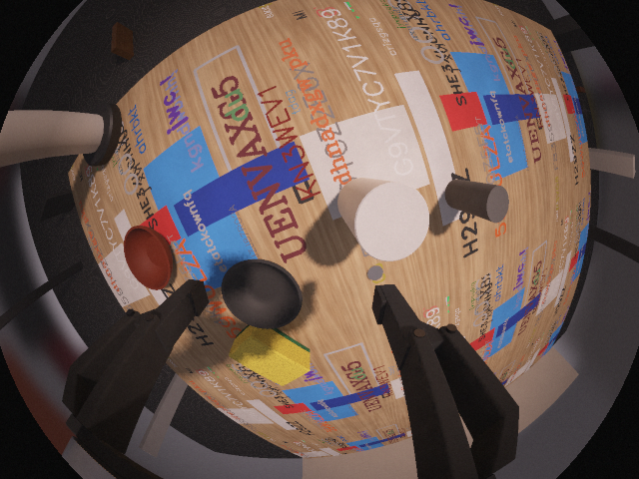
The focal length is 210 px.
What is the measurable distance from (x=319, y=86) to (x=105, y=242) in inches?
14.35

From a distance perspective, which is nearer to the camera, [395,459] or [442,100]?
[442,100]

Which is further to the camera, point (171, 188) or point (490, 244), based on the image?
point (490, 244)

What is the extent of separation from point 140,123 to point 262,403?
495mm

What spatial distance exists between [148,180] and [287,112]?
6.98 inches

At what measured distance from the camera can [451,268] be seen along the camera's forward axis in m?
0.226

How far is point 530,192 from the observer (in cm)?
19.5

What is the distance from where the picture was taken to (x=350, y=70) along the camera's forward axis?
0.156 metres

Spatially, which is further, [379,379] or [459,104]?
[379,379]

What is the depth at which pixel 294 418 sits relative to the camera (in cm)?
33.3

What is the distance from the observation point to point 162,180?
182 mm

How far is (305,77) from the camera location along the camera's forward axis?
0.158 metres

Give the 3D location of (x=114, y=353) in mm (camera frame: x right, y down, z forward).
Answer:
(-87, 48, 48)

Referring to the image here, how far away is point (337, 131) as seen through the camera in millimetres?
177

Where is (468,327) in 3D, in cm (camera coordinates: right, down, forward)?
(24.7, 14.6, 26.4)

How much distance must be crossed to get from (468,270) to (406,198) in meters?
0.201

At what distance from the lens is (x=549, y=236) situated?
0.719 ft
